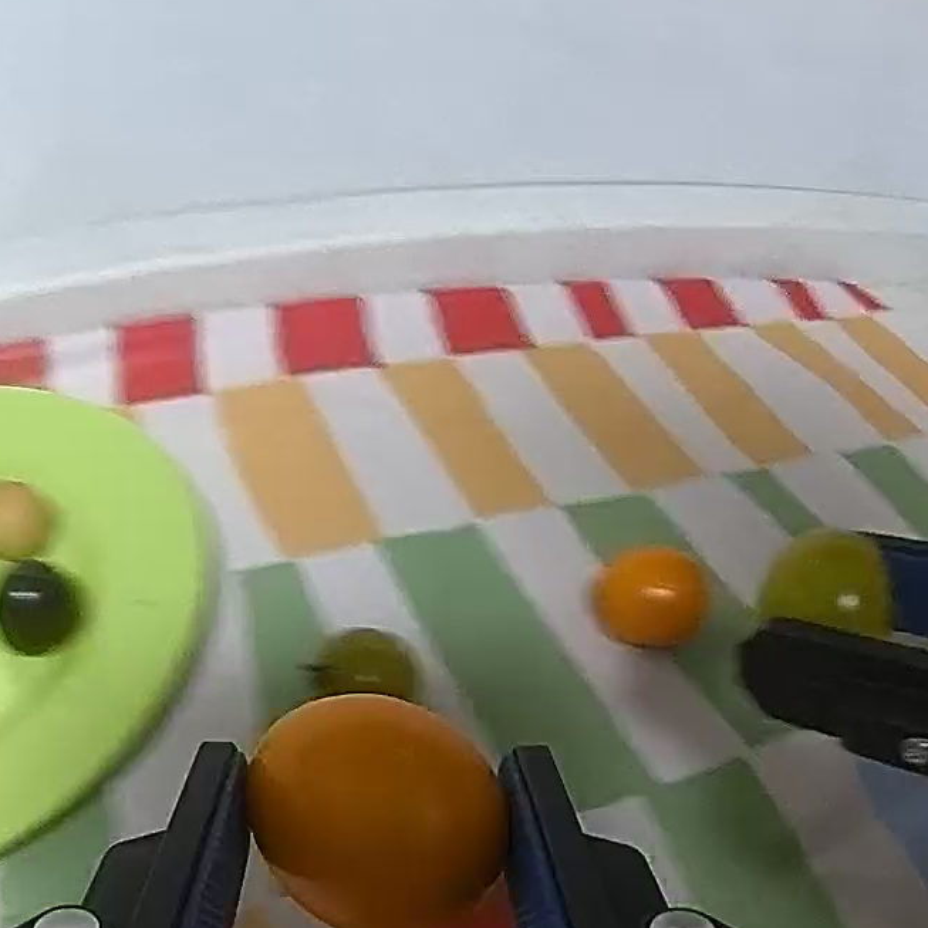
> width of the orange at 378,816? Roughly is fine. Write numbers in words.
four centimetres
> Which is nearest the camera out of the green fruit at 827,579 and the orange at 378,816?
the orange
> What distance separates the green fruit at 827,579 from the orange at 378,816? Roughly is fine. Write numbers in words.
nine centimetres
